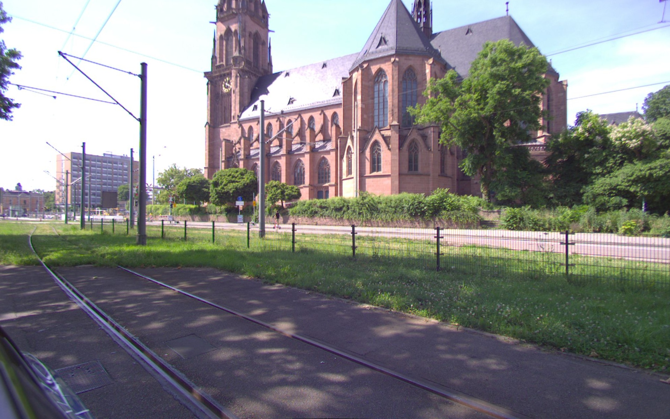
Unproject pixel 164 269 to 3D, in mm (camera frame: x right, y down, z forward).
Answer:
(-4330, 1555, 9106)

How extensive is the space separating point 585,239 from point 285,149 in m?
48.4

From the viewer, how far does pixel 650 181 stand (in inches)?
976

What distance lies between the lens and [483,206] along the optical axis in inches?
1362

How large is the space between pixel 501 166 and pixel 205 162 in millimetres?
64325

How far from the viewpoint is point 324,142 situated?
63479mm

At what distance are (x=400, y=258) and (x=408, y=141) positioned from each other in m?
33.0

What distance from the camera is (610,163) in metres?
27.6

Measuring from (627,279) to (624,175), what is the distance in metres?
25.8

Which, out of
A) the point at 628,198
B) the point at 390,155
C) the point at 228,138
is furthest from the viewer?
the point at 228,138

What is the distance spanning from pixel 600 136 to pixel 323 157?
126 feet

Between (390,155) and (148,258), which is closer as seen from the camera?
(148,258)

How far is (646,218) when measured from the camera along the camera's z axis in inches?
967

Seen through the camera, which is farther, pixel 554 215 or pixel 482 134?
pixel 482 134

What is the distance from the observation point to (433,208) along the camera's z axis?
3128cm

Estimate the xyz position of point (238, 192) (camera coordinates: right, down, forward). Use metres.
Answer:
(-12.84, -2.14, 48.98)

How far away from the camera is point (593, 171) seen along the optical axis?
2892 centimetres

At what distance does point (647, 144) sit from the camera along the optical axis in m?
25.0

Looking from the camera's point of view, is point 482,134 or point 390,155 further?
point 390,155

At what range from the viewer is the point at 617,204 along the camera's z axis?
26.6 metres

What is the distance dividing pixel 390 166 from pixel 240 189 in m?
21.2

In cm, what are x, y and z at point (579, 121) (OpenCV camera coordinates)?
(2067, -700, 2886)

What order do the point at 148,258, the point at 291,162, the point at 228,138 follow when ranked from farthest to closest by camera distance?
the point at 228,138, the point at 291,162, the point at 148,258
